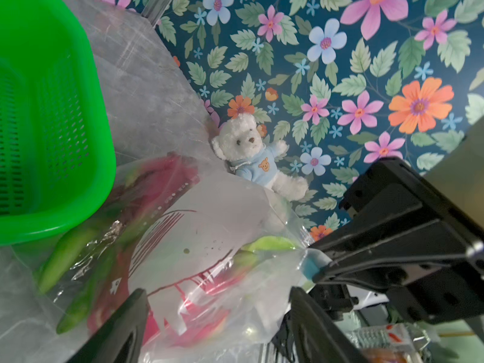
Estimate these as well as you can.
| pre-approach gripper alignment for the green basket at (29, 155) | left: 22.0 cm; up: 1.0 cm |
| jaw tips to the green basket at (29, 155) forward along the gripper's axis | 15.7 cm |
